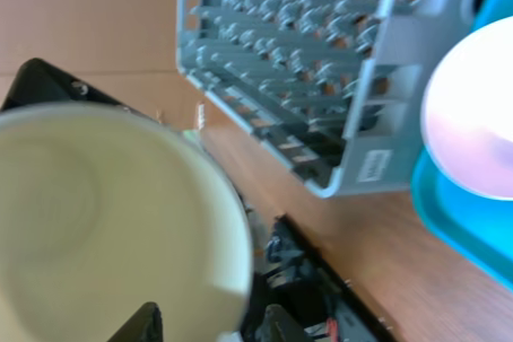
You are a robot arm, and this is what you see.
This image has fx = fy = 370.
Relative to my fingertips, how far to the side is the tray at (511, 235)?
(A) 0.240 meters left
(B) 0.240 meters right
(B)
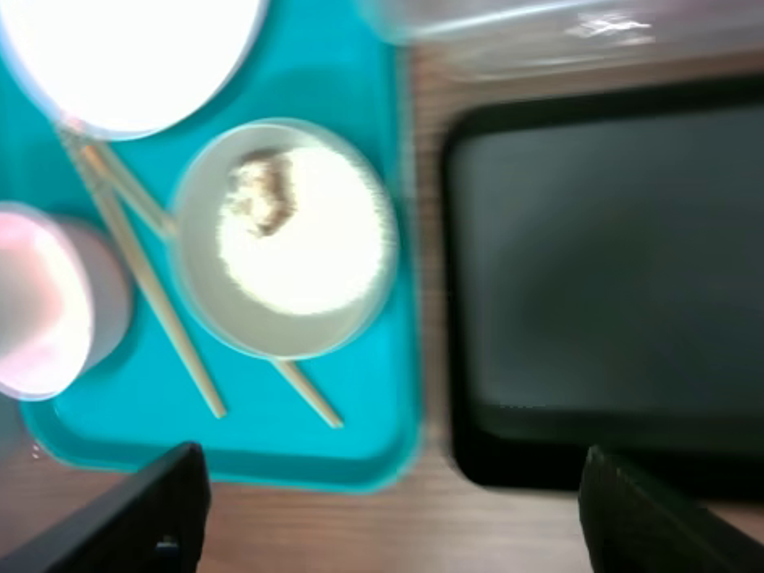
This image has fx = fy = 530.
Relative to my fingertips, how far to the side is the tray at (682, 264)?
(A) 0.139 meters left
(B) 0.139 meters right
(B)
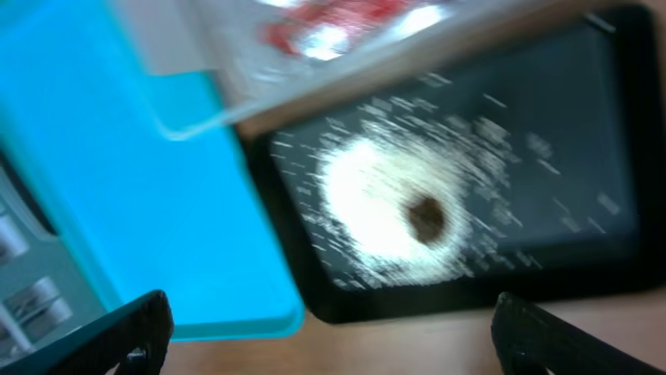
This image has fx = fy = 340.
Relative to my fingertips, how far to the side is the black tray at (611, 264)?
(A) 0.203 meters right
(B) 0.203 meters left
(A)
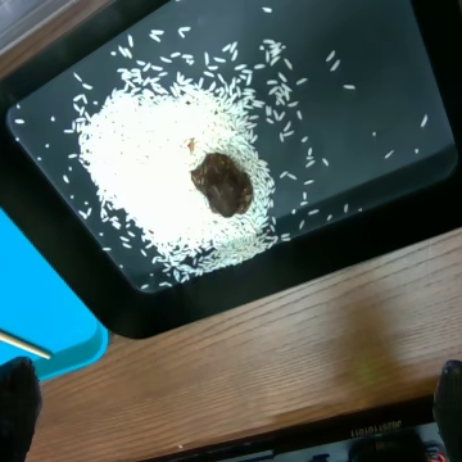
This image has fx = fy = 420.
Relative to my fingertips, how far to the side is the black tray at (425, 194)?
(A) 0.118 meters left
(B) 0.118 meters right
(B)
